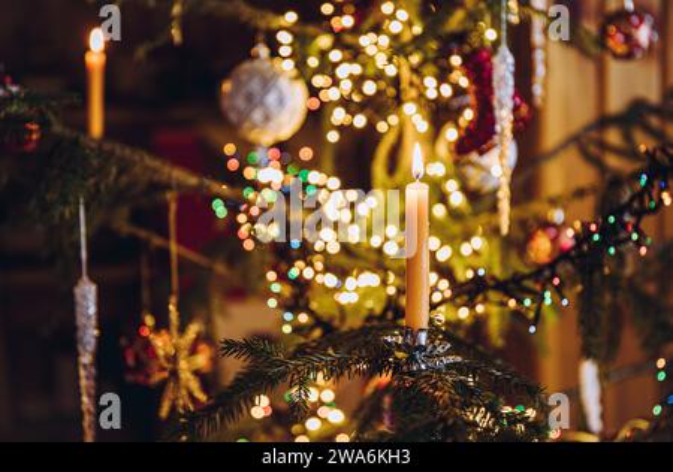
object width the silver glitter ornament ball at (263, 100): 6 cm.
more distant of the silver glitter ornament ball at (263, 100) / the icicle ornament at (85, 335): The silver glitter ornament ball.
the icicle ornament at (85, 335) aperture needed: 1 cm.
physical length of the lit candle at (418, 248): 10 cm.
the icicle ornament at (85, 335) estimated length: 16 cm.
distance from the silver glitter ornament ball at (263, 100) to the lit candle at (418, 248): 33 cm.
depth reading for the lit candle at (418, 248): 67 cm.
